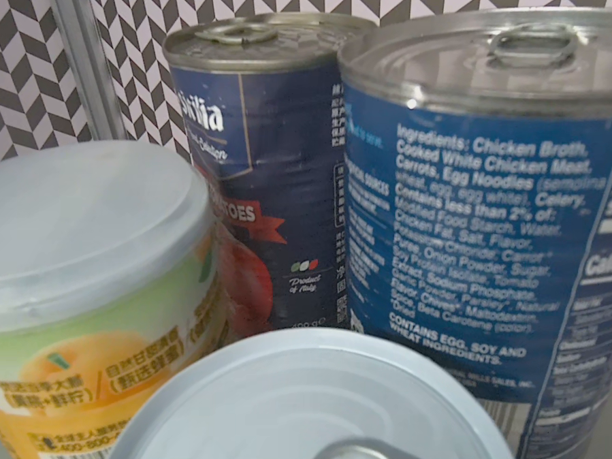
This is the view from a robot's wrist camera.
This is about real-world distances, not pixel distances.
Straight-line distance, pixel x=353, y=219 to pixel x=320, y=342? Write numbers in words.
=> Thirty-two millimetres.
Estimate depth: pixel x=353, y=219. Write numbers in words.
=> One hundred nineteen millimetres.
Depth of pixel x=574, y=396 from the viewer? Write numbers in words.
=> One hundred seven millimetres.
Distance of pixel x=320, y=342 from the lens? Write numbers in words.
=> One hundred four millimetres.
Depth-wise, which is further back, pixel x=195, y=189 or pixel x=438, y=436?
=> Pixel x=195, y=189.
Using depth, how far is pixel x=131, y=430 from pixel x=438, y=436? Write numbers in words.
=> Sixty millimetres.
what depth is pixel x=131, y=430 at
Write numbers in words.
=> Eighty-six millimetres.
